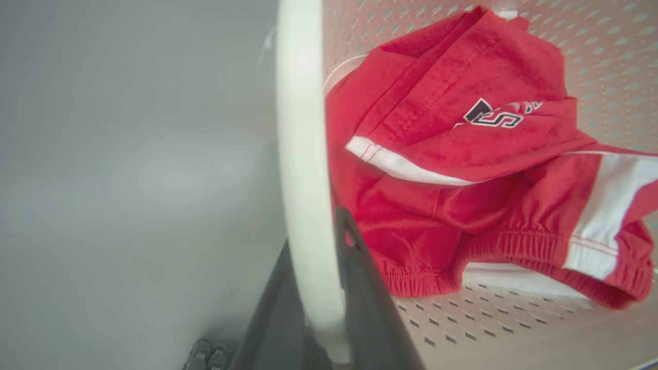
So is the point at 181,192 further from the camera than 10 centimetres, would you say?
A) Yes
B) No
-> A)
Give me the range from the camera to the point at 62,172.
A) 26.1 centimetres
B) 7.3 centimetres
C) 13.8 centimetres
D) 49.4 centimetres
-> A)
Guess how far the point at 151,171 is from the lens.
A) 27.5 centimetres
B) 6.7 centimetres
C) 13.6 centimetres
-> A)
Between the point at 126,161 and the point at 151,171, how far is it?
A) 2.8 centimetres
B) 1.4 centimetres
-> A)
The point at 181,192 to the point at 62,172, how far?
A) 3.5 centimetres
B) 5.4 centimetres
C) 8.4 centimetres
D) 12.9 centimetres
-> D)
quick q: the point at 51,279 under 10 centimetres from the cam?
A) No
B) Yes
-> A)
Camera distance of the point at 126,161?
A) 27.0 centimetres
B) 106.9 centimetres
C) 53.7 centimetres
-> A)
